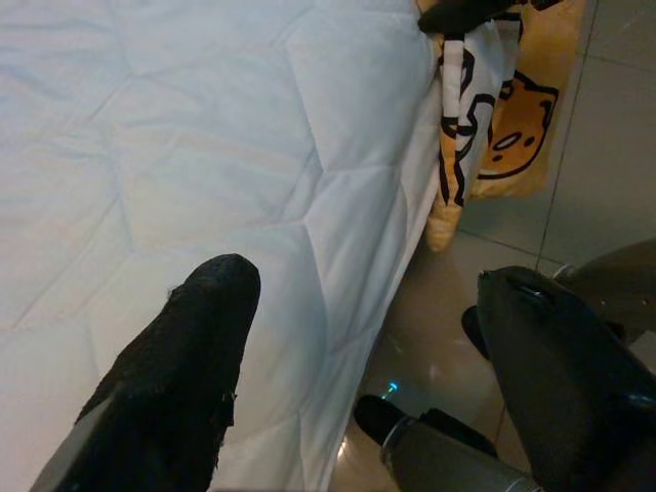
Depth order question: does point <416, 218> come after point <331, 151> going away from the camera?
Yes.
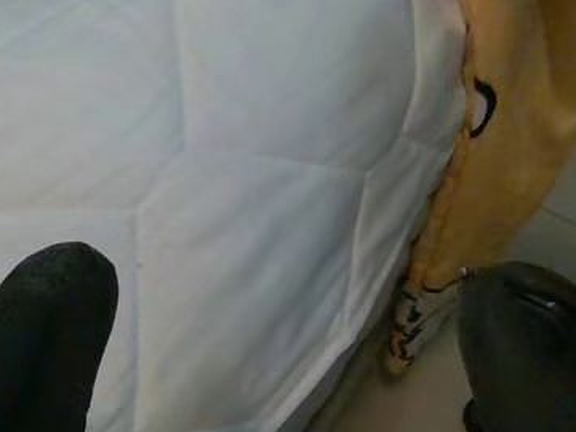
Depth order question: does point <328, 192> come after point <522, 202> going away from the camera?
No.
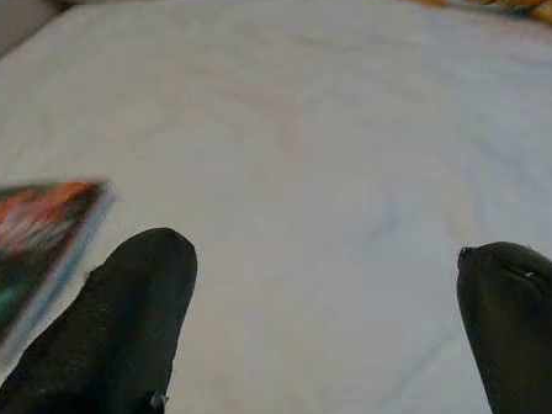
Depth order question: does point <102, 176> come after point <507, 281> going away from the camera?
Yes.
